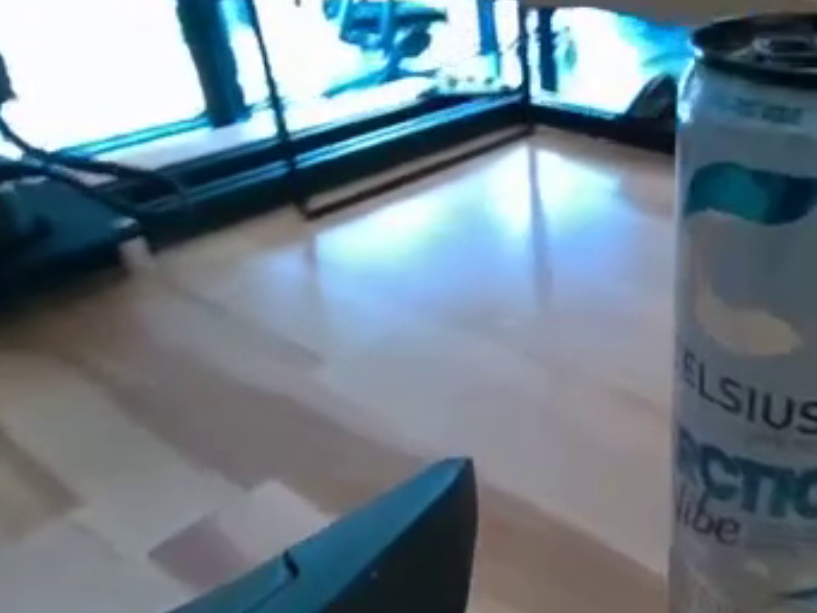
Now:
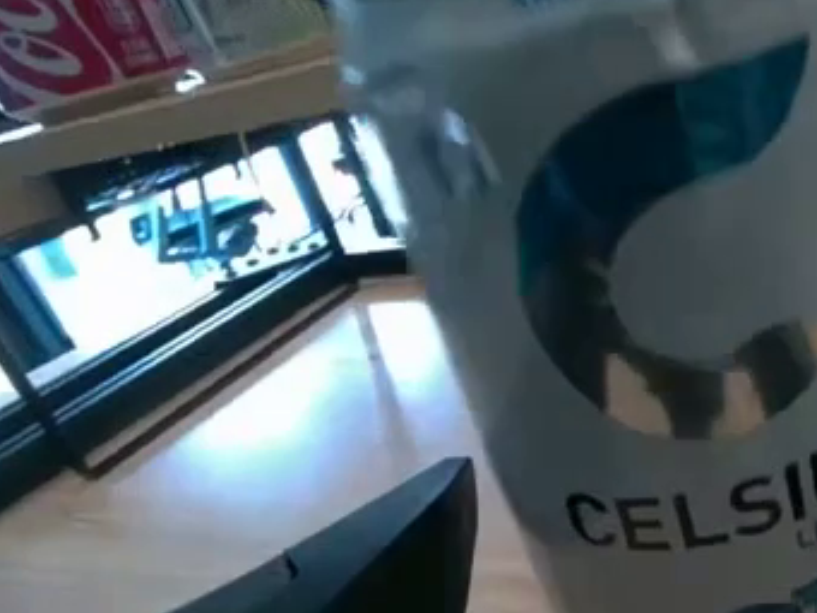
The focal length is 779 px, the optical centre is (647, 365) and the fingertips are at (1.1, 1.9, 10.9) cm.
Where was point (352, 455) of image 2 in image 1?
[505, 265]
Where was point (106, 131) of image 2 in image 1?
out of view
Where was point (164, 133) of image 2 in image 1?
out of view
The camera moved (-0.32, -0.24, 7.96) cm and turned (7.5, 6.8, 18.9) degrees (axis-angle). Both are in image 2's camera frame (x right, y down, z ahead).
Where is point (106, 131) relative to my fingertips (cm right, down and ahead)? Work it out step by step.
Same point in image 1: out of view, so can't triangulate
Depth ≈ 25.2 cm
Right of the camera ≈ -17.7 cm
Down from the camera ≈ -7.7 cm
Offset = (right, down, depth) - fingertips = (-17.7, -7.7, 25.2) - (1.1, 1.9, 10.9) = (-18.8, -9.6, 14.3) cm
If I closed now, would that point be between the fingertips? no
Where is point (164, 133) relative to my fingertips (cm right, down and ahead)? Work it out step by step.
Same point in image 1: out of view, so can't triangulate
Depth ≈ 24.4 cm
Right of the camera ≈ -15.3 cm
Down from the camera ≈ -7.3 cm
Offset = (right, down, depth) - fingertips = (-15.3, -7.3, 24.4) - (1.1, 1.9, 10.9) = (-16.4, -9.2, 13.5) cm
If I closed now, would that point be between the fingertips? no
